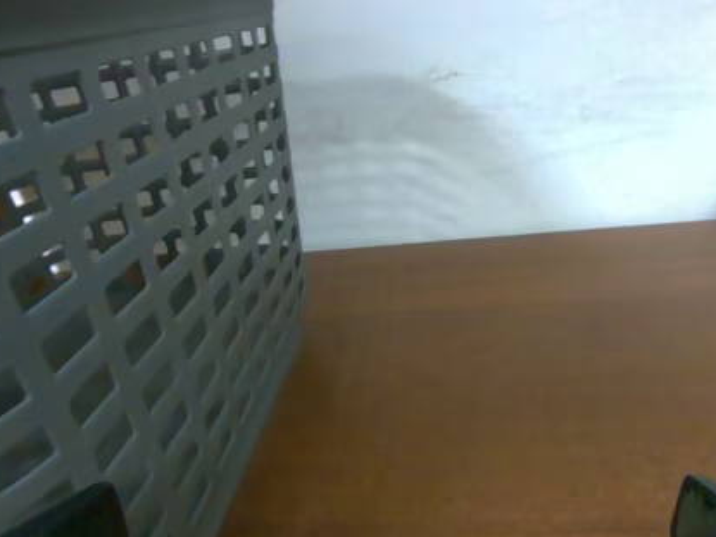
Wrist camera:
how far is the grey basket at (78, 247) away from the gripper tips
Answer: 145 millimetres from the fingertips.
